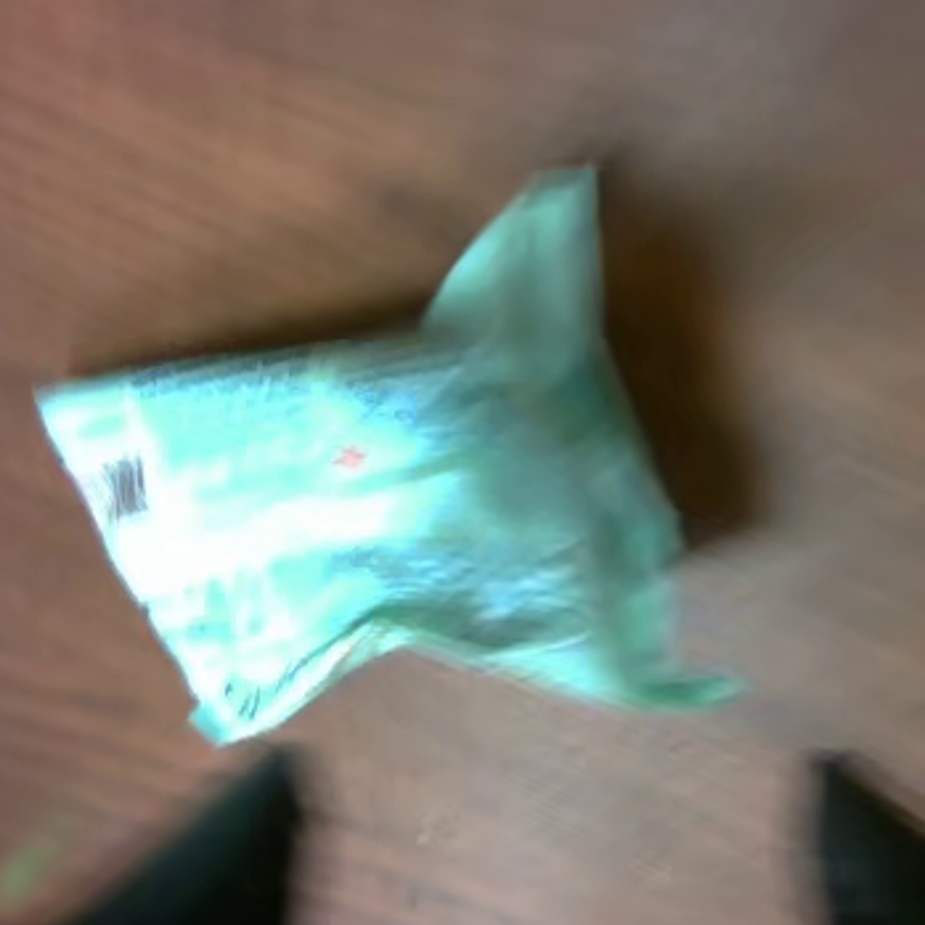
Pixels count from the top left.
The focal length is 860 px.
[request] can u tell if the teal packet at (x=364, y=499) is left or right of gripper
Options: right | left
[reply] left
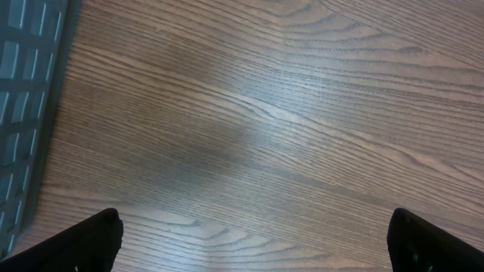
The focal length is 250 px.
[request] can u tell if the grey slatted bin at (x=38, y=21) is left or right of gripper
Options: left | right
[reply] left
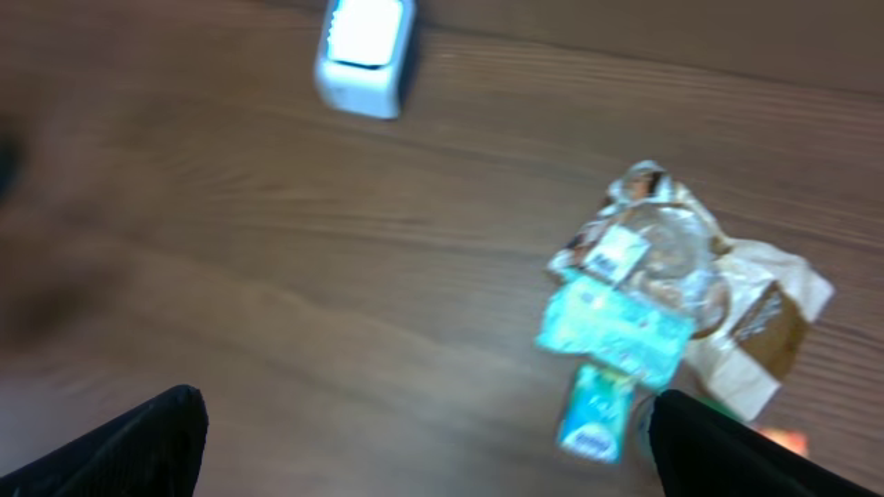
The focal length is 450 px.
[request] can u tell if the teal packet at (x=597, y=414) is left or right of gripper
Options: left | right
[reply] right
